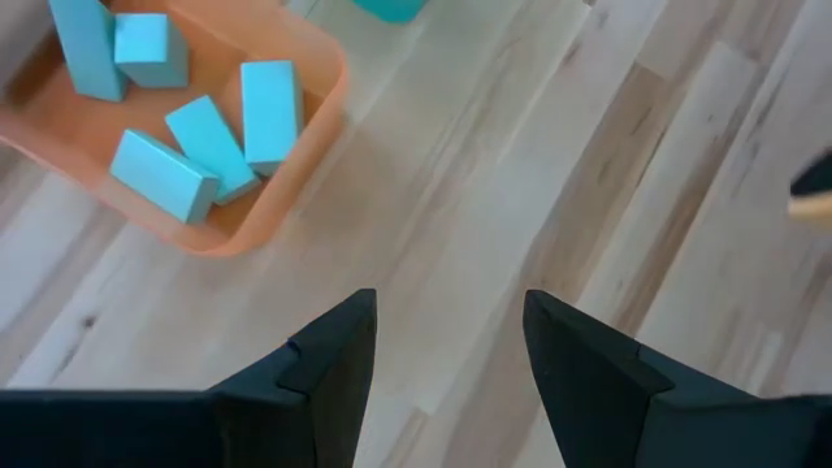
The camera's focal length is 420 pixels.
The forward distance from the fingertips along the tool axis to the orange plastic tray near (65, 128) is 16.9 centimeters.
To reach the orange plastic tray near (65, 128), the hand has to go left.
